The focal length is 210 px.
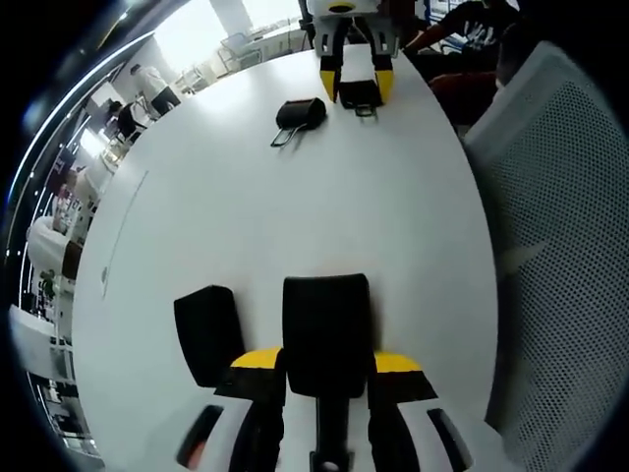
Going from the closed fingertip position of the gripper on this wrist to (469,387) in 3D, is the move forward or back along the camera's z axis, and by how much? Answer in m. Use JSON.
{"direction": "back", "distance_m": 0.019}

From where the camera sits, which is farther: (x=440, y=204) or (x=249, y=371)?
(x=440, y=204)

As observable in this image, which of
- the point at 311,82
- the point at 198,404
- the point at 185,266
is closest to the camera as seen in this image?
the point at 198,404

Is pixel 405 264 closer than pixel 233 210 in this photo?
Yes

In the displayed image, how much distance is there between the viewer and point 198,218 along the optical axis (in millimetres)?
197

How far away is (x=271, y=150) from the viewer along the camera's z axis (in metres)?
0.21

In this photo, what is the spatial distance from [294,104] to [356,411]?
0.30 meters

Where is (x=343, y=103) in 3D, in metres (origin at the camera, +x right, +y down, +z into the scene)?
(0.024, -0.180, 0.210)

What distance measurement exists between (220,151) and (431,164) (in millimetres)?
255

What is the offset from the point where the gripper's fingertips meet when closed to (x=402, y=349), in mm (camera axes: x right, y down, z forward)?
(48, 7, 4)

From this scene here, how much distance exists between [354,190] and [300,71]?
33.3 centimetres

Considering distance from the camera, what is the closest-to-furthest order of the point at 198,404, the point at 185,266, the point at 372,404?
the point at 372,404 < the point at 198,404 < the point at 185,266

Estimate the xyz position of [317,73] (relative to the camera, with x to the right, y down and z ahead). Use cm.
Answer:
(-1.1, -31.8, 27.5)

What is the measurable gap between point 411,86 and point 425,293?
0.959 feet

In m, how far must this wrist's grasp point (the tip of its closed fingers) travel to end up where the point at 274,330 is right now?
0.05

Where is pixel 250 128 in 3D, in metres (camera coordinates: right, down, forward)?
(-0.102, -0.168, 0.239)

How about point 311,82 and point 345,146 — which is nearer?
point 345,146

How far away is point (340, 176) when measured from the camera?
17.6 centimetres

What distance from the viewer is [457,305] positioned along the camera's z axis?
0.12m

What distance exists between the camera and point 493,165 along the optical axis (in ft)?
0.49

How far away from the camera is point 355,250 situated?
0.15 metres

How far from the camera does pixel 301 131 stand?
0.21m

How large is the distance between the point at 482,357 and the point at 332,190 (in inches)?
7.07

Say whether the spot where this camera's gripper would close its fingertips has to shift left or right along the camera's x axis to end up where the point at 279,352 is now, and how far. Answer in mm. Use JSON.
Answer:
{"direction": "left", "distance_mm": 27}

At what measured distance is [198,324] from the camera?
0.405 ft

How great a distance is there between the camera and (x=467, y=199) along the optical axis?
14.6 cm

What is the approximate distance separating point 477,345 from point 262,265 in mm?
175
